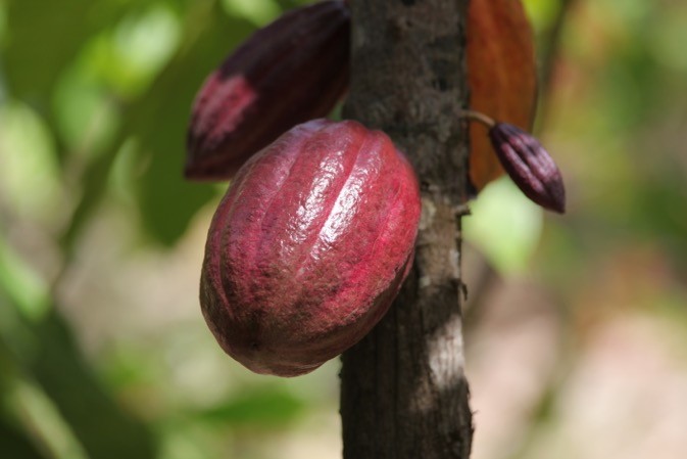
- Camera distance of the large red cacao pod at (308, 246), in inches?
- 29.2 inches.
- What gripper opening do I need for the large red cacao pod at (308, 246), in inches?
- 3.8 inches.
